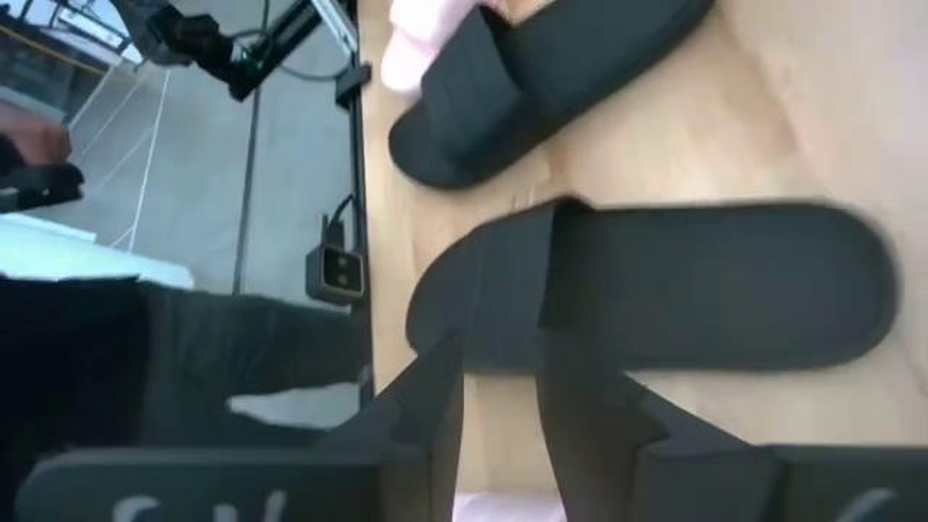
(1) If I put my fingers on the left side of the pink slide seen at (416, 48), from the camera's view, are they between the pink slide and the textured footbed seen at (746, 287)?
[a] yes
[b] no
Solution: [b] no
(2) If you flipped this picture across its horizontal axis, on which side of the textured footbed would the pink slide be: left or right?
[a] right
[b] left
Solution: [b] left
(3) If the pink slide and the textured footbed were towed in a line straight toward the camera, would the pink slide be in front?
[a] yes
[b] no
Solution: [b] no
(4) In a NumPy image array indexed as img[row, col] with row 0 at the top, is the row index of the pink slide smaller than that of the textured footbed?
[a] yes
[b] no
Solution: [a] yes
